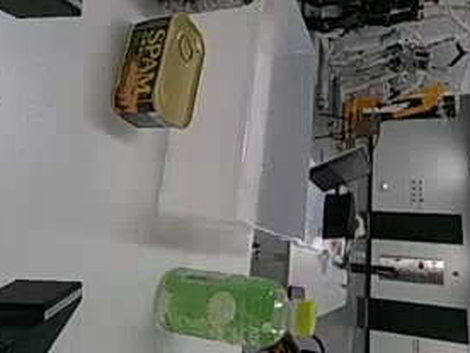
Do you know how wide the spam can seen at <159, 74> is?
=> 0.067 meters
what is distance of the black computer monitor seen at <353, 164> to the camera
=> 1.371 meters
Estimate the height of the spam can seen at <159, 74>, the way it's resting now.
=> 0.050 meters
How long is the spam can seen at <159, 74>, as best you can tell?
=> 0.096 meters
